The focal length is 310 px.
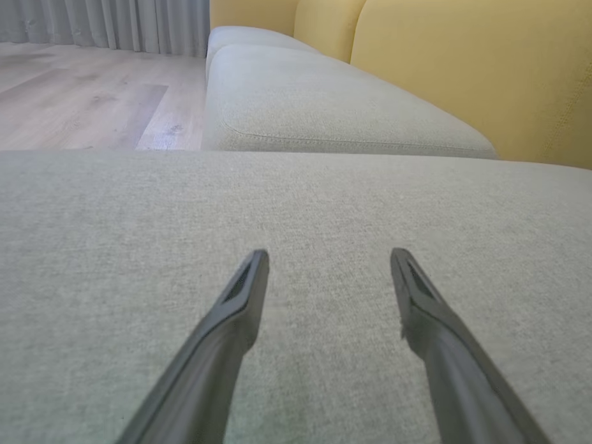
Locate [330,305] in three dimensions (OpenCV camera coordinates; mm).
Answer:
(15, 36, 132)

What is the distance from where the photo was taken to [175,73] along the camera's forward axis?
235.6 cm

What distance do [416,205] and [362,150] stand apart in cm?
31.0

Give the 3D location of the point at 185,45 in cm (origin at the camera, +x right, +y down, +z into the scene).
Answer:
(-104.7, -169.1, 311.9)

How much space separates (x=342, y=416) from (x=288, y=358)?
0.027 m

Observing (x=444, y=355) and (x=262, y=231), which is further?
(x=262, y=231)

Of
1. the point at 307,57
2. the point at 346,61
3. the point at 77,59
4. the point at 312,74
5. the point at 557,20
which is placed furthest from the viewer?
the point at 77,59

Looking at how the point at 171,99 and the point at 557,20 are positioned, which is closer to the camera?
the point at 557,20

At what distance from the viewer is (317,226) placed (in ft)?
0.595

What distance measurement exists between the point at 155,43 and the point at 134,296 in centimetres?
360.5

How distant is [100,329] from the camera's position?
4.55 inches

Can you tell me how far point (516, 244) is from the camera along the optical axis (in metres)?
0.186

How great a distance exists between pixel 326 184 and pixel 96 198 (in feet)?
0.480

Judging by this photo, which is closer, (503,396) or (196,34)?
(503,396)

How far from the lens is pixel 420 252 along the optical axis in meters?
0.168

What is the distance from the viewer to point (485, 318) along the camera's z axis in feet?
0.432

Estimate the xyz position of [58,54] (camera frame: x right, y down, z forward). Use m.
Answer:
(-1.790, -1.266, 2.489)

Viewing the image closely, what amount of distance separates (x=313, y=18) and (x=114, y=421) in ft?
7.462

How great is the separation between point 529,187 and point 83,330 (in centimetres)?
35.8

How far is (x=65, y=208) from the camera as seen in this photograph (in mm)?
178

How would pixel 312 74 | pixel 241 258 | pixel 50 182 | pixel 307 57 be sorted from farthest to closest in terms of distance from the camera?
pixel 307 57, pixel 312 74, pixel 50 182, pixel 241 258

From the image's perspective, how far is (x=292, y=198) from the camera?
209 millimetres

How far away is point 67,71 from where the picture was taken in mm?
2068
